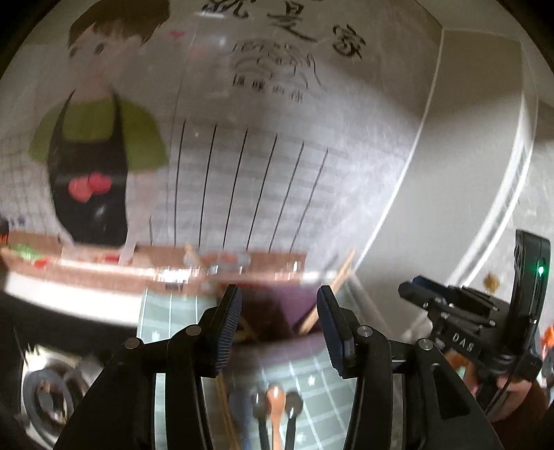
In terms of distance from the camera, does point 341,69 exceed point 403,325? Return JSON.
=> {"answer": false}
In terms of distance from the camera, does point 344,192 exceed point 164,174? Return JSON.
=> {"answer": true}
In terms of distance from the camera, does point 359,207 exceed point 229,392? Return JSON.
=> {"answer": true}
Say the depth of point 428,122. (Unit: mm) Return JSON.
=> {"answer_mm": 285}
